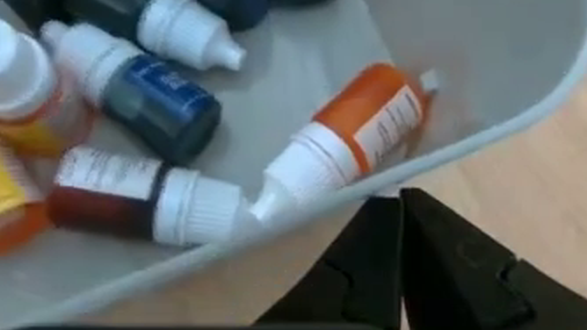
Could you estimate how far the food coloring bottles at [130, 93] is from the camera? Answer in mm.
132 millimeters, roughly.

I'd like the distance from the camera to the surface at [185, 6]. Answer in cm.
Looks like 14 centimeters.

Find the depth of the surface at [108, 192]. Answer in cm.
It's about 13 centimeters away.

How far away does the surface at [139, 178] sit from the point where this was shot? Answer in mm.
Roughly 127 millimeters.

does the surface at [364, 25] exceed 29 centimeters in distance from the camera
No.

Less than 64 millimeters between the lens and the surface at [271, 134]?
No.

